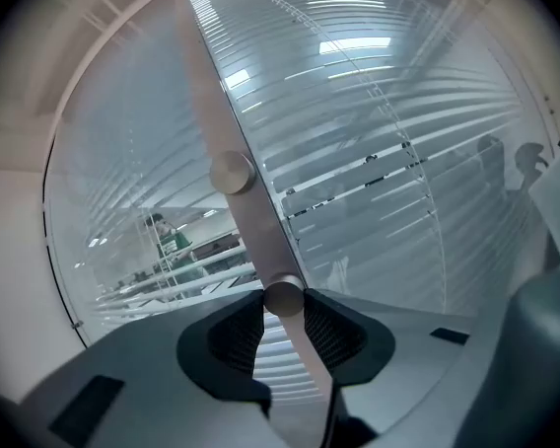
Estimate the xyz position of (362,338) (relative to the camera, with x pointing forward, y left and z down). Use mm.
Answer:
(54, -38, 53)

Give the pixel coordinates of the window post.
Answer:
(205, 87)

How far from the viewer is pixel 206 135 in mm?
124

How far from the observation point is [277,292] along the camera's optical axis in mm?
99

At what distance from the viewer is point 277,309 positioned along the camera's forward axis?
10.0 centimetres

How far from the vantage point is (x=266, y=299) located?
0.100 metres

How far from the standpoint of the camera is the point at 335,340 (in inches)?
2.61

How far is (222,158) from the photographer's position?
0.367ft

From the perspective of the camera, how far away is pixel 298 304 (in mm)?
98

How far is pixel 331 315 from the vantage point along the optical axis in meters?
0.070
